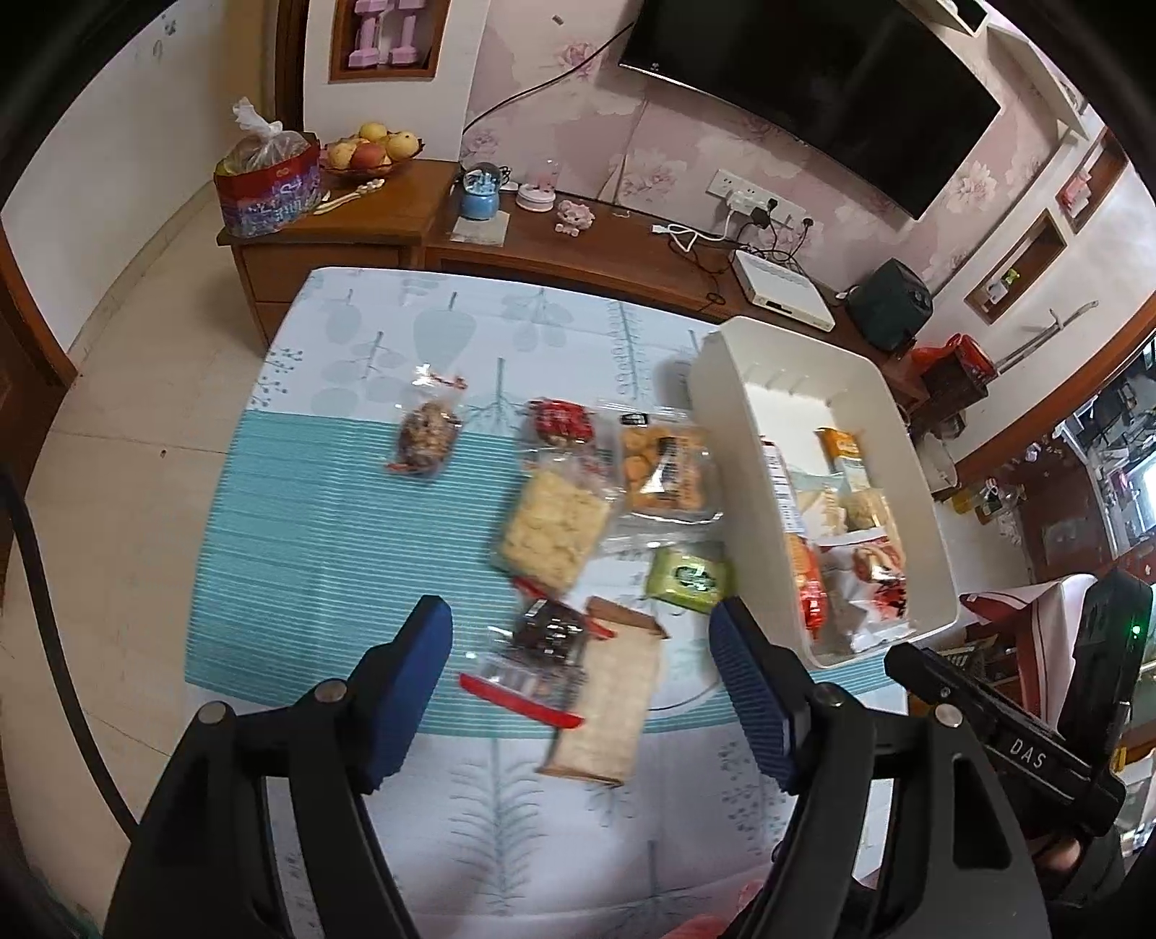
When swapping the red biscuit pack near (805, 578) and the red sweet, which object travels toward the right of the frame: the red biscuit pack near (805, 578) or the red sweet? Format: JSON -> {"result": "the red sweet"}
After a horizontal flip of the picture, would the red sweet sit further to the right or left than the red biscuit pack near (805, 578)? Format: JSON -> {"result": "right"}
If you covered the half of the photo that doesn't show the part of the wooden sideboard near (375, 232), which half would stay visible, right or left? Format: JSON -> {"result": "left"}
